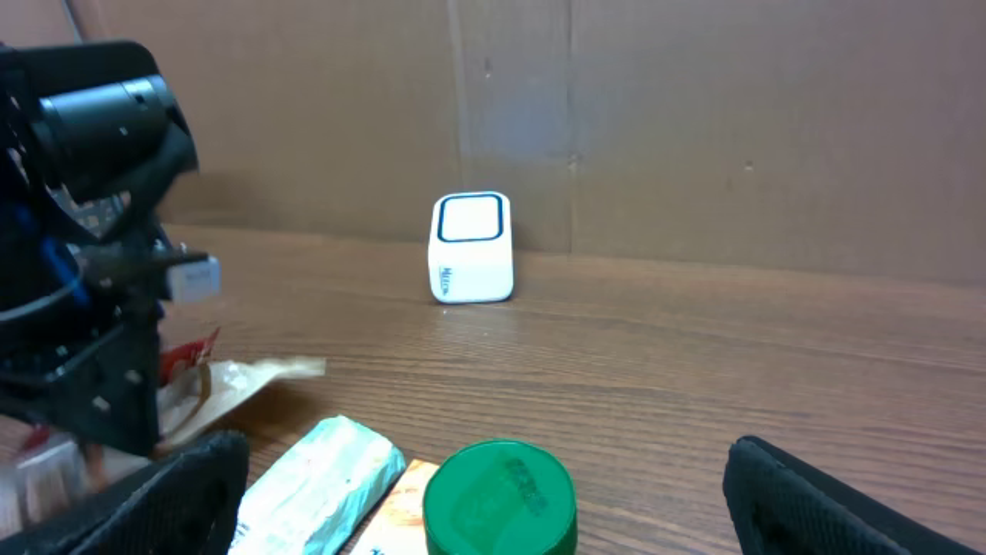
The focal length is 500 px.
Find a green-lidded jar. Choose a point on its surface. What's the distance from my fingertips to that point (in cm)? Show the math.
Where the fingertips would meet: pixel (487, 459), depth ≈ 9.5 cm
Green-lidded jar: pixel (501, 487), depth ≈ 21.6 cm
Forward = object depth - fingertip depth = 21.6 - 9.5 = 12.1 cm
Right of the fingertips ≈ 0.6 cm
Down from the fingertips ≈ 5.7 cm
Distance = √(forward² + right² + down²) = √(12.1² + 0.6² + 5.7²) = 13.4 cm
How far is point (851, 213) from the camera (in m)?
0.513
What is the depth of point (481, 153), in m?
0.643
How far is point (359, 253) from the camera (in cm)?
70.3
